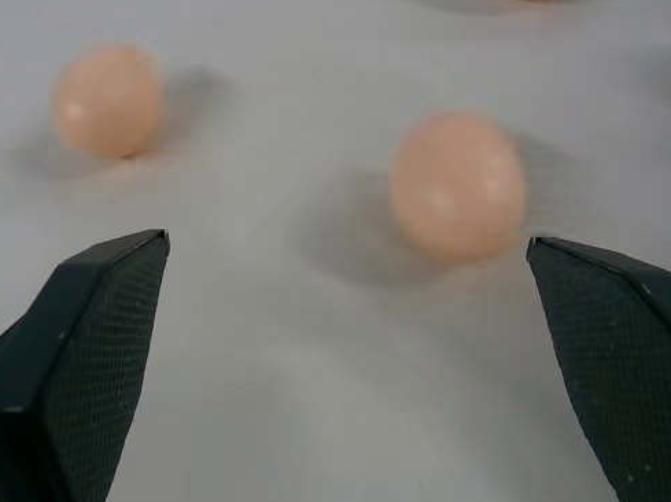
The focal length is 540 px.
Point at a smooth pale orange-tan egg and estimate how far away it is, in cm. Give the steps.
Location: (458, 191)
Endpoints: (390, 188), (526, 188)
Apparent span = 526 - 390 = 136 px
Actual span: about 3.9 cm
Depth = focal length * actual span / apparent span = 540 * 3.9 / 136 = 15.5 cm
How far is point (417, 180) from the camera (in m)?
0.16
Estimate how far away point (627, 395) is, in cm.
7.2
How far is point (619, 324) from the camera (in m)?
0.07
